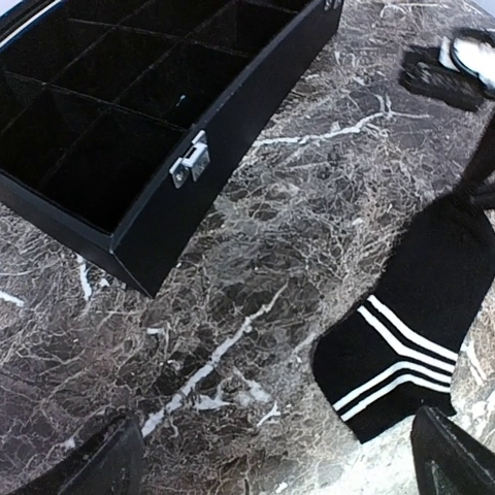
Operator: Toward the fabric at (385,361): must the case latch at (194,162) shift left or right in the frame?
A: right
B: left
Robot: A: right
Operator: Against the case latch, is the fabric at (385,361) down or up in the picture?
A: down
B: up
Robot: A: down
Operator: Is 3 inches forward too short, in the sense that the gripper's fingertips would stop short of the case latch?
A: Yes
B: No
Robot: A: Yes
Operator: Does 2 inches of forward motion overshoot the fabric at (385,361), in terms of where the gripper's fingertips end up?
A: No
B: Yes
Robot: A: No
